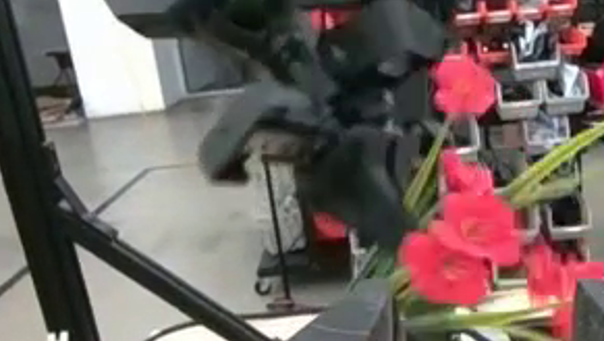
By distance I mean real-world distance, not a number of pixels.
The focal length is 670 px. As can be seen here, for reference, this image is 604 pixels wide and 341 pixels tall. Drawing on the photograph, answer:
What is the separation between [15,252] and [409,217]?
12.617 ft

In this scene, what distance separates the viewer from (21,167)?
2.158ft

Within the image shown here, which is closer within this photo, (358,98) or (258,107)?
(258,107)

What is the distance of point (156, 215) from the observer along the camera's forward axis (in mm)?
4121

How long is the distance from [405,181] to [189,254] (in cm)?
310.1

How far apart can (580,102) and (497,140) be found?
0.31m

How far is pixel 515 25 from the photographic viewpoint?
2.14 metres

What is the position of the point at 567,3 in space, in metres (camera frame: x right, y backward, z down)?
(0.865, -2.094, -0.547)

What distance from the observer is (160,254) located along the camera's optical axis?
3463 mm

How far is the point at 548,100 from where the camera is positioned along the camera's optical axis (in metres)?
2.10

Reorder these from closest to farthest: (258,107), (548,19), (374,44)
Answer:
(258,107), (374,44), (548,19)

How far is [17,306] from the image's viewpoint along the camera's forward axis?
313.3 centimetres

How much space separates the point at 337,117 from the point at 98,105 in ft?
18.52

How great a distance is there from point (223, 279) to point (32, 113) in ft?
8.01

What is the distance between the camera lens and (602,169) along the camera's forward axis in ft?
12.14

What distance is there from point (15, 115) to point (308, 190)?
378 millimetres

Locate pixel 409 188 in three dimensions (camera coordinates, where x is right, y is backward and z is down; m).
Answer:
(0.061, -0.372, 0.010)

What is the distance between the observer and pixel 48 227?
2.213 feet

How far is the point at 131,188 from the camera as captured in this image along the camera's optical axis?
472.7cm

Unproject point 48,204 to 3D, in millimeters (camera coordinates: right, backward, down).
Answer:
(-231, -669, 33)

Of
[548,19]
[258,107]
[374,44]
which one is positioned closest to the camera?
[258,107]

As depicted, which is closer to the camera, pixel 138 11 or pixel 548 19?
pixel 138 11

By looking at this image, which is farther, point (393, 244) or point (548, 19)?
point (548, 19)
